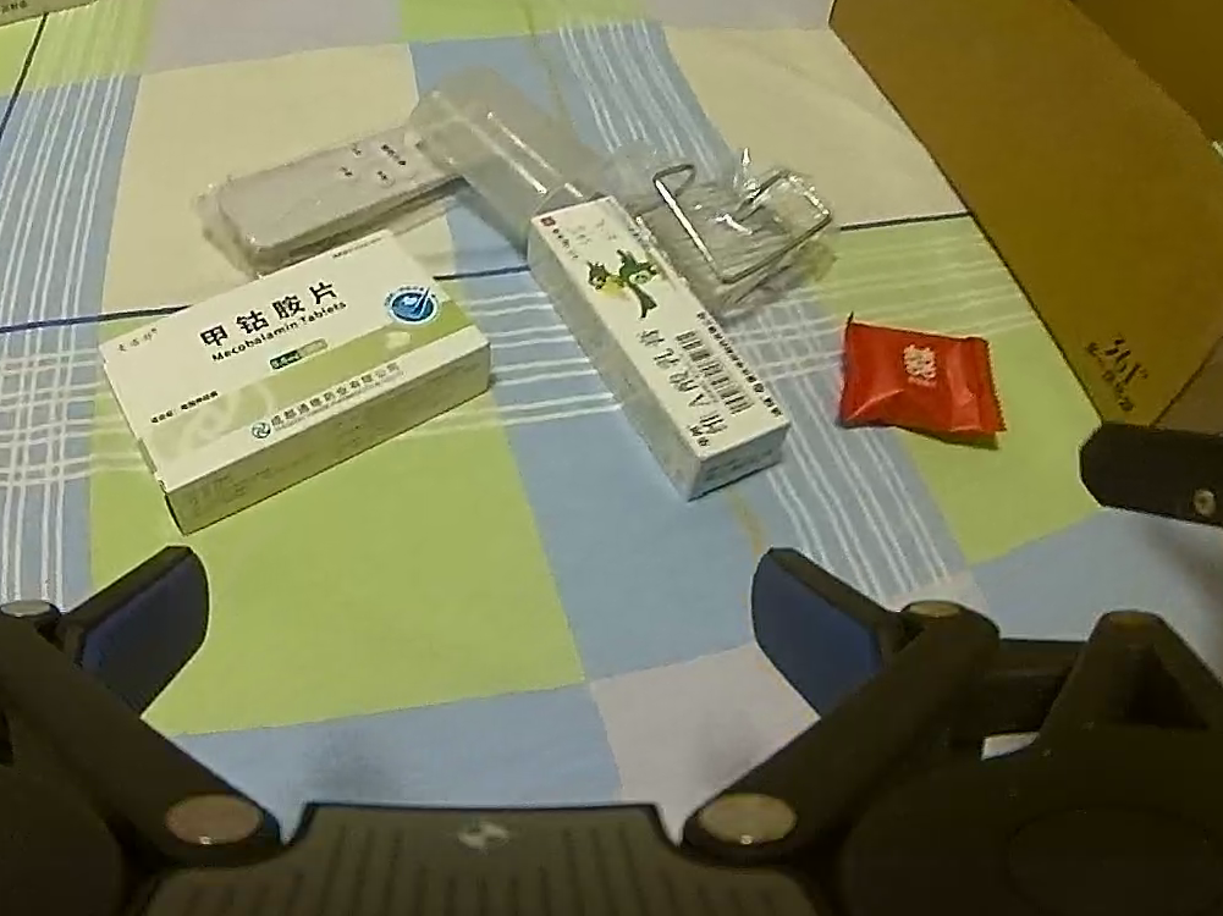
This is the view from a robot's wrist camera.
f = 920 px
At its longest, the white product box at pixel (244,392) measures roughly 12 cm.
